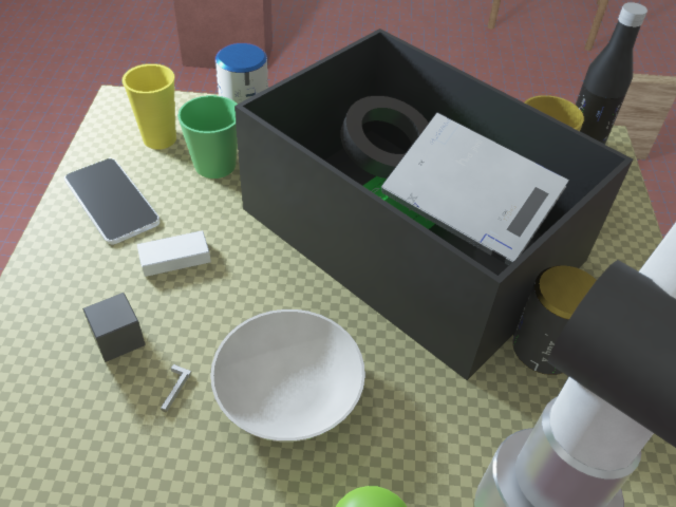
- range to the can seen at <548, 314> (inches): 28.3
- viewer distance to the book seen at <474, 188> (inches): 31.1
- Distance (the phone seen at <112, 201>, the can seen at <548, 314>) (inches): 22.8
